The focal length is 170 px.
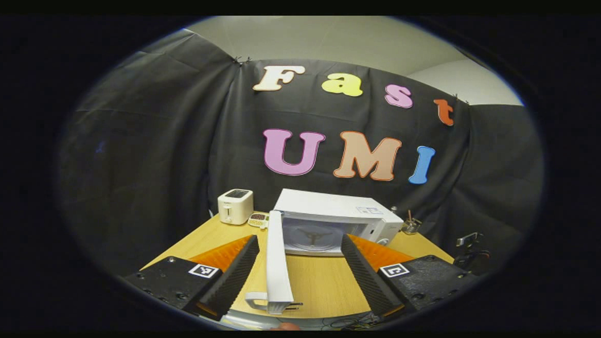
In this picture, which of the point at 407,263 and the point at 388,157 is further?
the point at 388,157

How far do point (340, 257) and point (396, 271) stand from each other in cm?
48.4

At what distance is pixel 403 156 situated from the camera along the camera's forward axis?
726 mm

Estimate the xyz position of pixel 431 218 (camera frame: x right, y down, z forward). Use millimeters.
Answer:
(782, 324, 703)

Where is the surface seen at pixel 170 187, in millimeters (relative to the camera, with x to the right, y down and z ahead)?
(-572, 84, 553)

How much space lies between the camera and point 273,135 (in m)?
0.763

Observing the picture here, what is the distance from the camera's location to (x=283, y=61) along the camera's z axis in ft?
2.301

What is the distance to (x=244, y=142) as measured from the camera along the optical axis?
2.507 ft

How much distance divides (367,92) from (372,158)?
0.384 m

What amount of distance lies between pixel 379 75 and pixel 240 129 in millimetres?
800

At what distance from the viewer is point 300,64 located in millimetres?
697

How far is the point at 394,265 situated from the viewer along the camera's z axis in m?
0.066

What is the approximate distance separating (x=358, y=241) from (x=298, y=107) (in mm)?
735

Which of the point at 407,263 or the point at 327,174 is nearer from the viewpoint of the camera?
the point at 407,263

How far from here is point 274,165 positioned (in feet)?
2.570

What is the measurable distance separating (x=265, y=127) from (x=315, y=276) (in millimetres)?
718

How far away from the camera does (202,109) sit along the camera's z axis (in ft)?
2.139

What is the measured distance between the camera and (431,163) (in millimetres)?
721

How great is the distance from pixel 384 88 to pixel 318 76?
344 mm

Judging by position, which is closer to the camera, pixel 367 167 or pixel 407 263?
pixel 407 263

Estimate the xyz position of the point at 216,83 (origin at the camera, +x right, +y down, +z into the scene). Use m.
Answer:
(-0.436, -0.519, 0.671)
